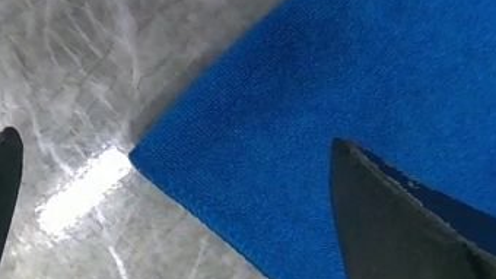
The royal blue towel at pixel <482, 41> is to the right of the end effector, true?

Yes

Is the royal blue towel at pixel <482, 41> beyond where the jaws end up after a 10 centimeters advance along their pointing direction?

No

